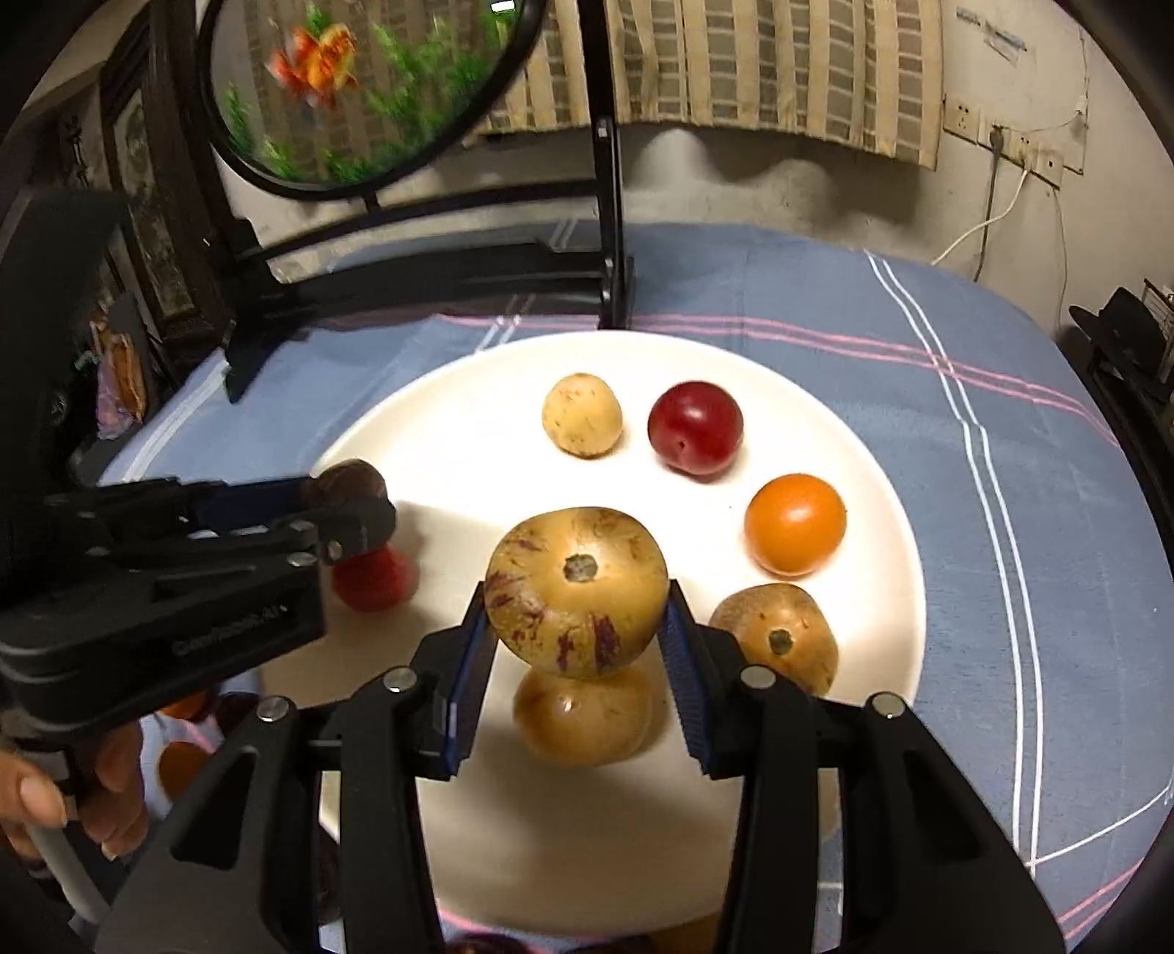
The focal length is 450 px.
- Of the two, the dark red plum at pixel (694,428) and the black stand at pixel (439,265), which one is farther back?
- the black stand
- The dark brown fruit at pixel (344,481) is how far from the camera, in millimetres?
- 157 mm
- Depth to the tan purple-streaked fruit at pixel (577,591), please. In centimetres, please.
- 9.6 cm
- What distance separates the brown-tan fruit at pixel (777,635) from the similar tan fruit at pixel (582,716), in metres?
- 0.060 m
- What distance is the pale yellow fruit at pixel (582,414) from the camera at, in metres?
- 0.192 m
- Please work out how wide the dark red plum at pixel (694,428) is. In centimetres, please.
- 4.0 cm
